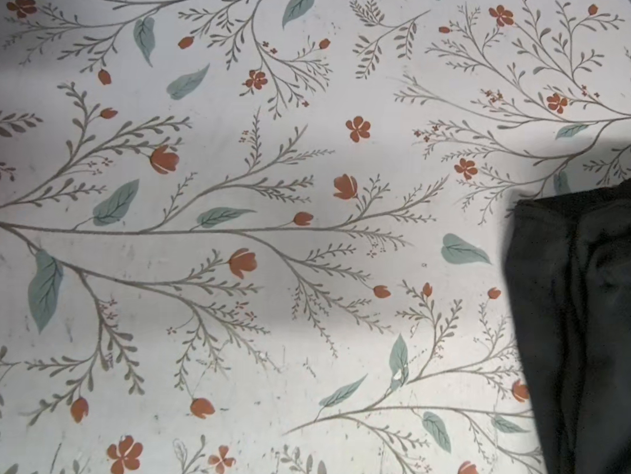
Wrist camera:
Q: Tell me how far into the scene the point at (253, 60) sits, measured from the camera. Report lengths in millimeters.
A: 280 mm
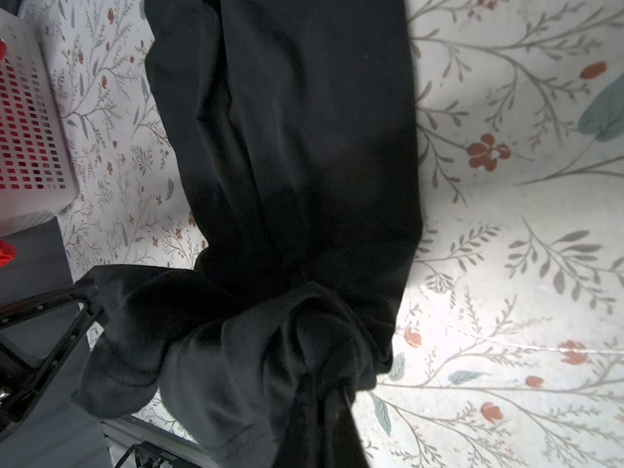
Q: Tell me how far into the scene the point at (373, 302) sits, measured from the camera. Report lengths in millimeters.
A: 173 mm
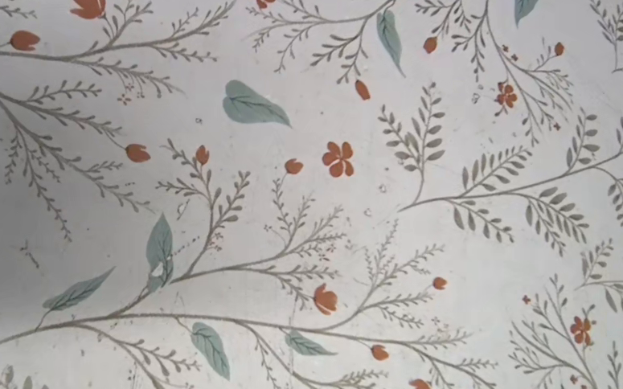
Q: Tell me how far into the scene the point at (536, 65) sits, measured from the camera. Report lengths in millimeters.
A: 336 mm
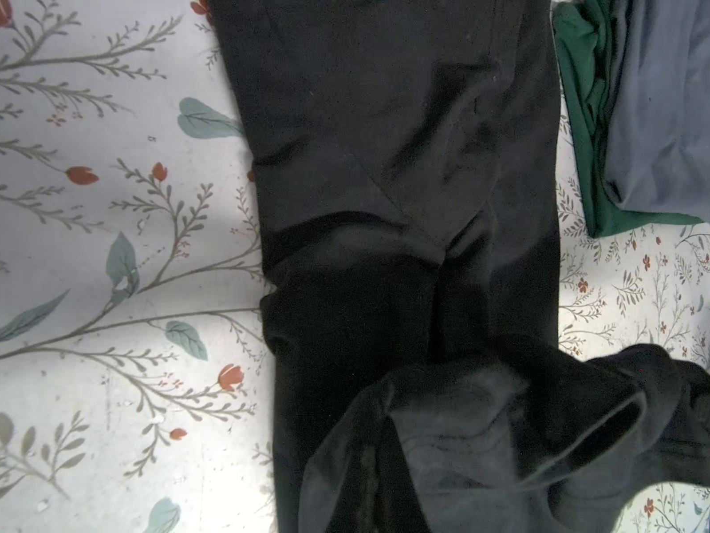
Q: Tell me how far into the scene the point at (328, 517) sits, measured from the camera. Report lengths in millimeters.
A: 116 mm
